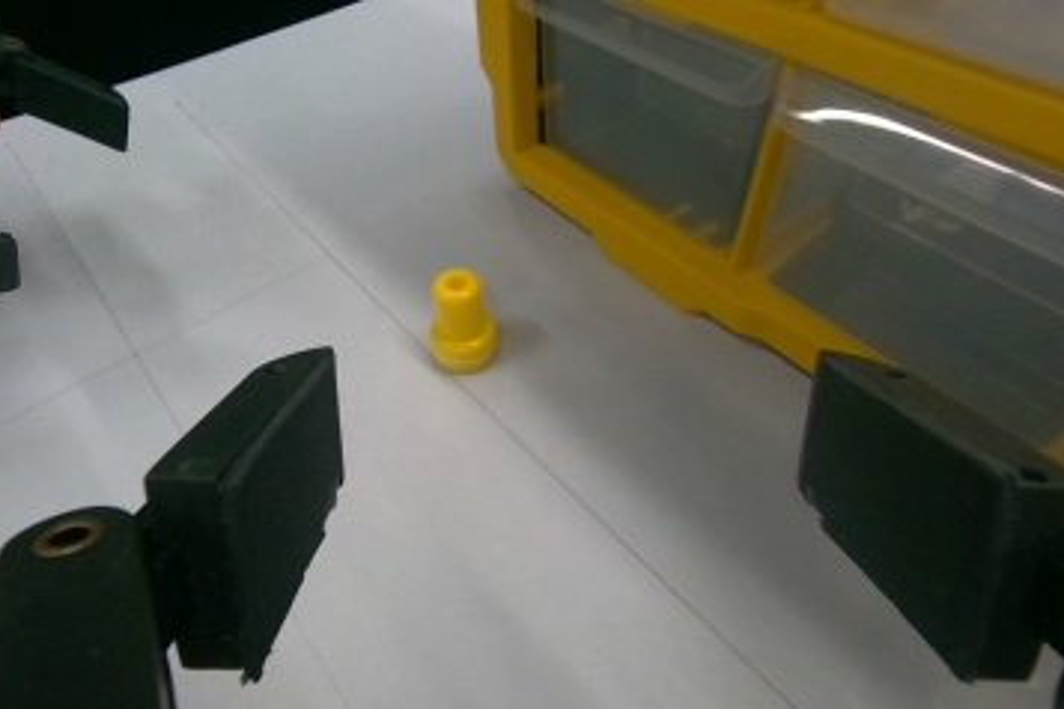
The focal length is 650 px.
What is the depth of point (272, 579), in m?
0.074
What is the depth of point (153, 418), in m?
0.247
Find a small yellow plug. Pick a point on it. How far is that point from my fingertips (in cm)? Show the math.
Where the fingertips would meet: pixel (562, 394), depth ~ 11.2 cm
Small yellow plug: pixel (463, 320), depth ~ 23.5 cm
Ahead = object depth - fingertip depth = 23.5 - 11.2 = 12.3 cm
Right of the fingertips ~ -2.6 cm
Down from the fingertips ~ -2.0 cm
Distance = sqrt(ahead**2 + right**2 + down**2) = sqrt(12.3**2 + (-2.6)**2 + (-2.0)**2) = 12.7 cm
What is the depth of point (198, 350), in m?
0.268
